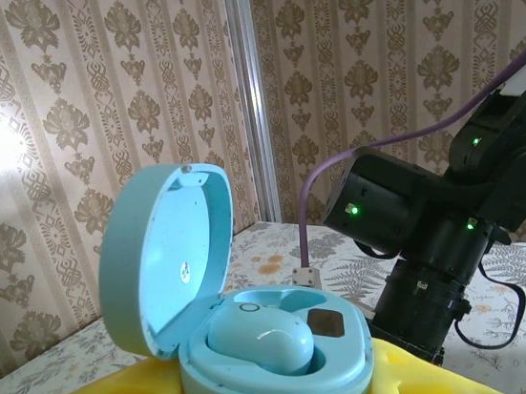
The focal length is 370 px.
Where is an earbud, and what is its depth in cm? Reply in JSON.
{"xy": [270, 338], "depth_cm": 6.8}
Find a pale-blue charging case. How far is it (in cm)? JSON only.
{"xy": [166, 247], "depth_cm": 8.3}
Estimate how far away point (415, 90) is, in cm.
67.3
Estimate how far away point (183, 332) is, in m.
0.08
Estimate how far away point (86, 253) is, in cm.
57.9
